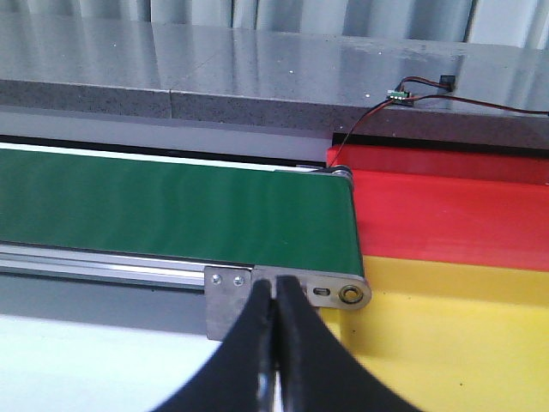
[request] What is the depth value of the green conveyor belt, in cm?
[reply] 34.5 cm.
[request] how far is the green conveyor belt off the gripper centerline, left or right, in cm?
[reply] Right by 0.9 cm.
